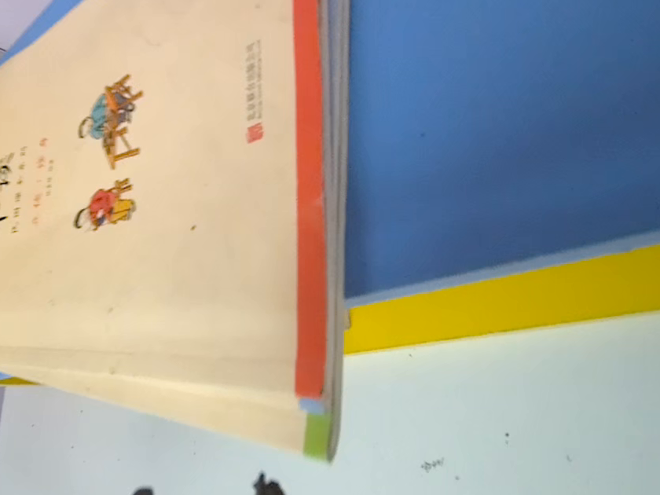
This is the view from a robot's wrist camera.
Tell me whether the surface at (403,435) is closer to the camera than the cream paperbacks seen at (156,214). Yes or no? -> no
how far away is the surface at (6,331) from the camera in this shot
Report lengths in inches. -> about 8.8 in
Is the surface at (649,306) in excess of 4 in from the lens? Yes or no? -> yes
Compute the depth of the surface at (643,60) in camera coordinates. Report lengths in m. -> about 0.106 m
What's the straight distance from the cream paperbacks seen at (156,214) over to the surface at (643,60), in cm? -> about 12.9 cm
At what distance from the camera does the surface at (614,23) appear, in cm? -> about 10.9 cm
